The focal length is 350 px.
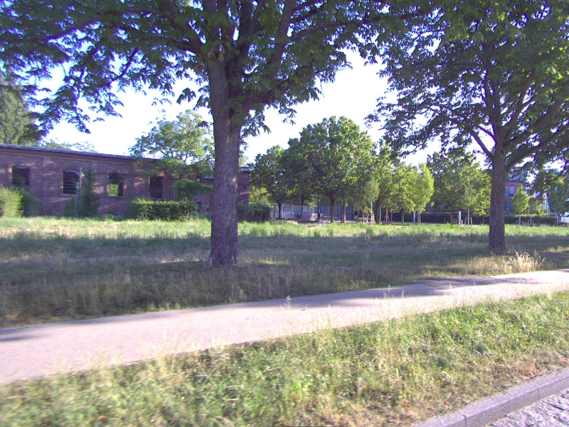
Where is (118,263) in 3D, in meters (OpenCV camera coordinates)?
(-3.22, 0.94, 7.06)

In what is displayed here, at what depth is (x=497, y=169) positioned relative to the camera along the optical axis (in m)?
11.9

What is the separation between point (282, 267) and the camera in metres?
7.40

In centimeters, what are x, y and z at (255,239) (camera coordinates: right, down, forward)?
(-121, 103, 1468)

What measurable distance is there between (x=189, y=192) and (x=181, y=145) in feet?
25.7

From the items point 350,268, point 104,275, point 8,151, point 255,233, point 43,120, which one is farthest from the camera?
point 8,151

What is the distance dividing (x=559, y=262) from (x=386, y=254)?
558cm

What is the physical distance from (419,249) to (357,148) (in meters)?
25.9

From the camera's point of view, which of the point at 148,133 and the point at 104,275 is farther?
the point at 148,133

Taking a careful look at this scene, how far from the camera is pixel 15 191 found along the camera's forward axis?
1230 inches

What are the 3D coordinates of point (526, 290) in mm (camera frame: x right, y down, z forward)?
(4190, 1287, 5801)

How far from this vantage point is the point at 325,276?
7047 millimetres

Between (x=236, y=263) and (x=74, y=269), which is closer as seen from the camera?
(x=74, y=269)

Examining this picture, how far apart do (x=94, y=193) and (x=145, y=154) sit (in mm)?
6810

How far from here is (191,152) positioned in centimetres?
4050

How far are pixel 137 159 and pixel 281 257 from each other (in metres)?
36.6

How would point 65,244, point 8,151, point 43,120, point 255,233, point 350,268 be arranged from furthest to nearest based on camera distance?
1. point 8,151
2. point 255,233
3. point 65,244
4. point 43,120
5. point 350,268

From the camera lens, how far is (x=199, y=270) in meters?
6.71

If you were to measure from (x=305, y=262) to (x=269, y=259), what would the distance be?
2.73 feet

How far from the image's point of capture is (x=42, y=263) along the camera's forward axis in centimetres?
728

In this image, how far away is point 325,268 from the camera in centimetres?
762

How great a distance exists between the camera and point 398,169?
39.2 meters

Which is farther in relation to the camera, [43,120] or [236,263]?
[43,120]
